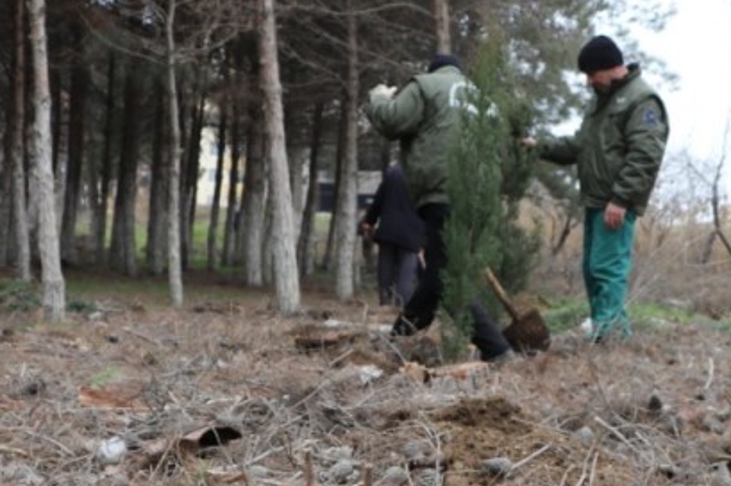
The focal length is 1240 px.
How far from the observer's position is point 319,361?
346 inches

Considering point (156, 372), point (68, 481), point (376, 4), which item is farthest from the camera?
point (376, 4)

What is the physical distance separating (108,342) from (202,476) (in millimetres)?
6209

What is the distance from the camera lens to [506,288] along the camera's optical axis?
12173 mm

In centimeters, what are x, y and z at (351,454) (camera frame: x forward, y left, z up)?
(573, 6, -99)

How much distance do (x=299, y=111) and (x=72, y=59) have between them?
5.52m

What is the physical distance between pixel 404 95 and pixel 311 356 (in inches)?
80.4

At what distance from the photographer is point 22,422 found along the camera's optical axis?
22.2 ft

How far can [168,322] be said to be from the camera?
13.6m

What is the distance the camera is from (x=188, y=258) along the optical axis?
33.0 metres

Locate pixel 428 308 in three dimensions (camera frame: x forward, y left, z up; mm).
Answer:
(9179, -468, -487)

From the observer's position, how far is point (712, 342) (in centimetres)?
1151

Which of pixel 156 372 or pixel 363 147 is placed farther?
pixel 363 147

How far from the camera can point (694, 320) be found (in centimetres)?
1463

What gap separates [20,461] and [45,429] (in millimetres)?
737

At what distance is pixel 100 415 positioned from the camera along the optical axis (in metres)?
6.94

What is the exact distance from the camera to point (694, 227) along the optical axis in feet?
72.7

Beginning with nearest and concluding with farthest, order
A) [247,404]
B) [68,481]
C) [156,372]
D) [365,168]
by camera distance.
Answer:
[68,481], [247,404], [156,372], [365,168]

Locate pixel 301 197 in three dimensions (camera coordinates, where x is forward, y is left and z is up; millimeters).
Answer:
(32595, 1634, 1155)

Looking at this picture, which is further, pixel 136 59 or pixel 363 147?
pixel 363 147

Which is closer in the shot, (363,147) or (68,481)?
(68,481)

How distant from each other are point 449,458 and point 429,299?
3.43 m

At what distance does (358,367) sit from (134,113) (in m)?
20.5
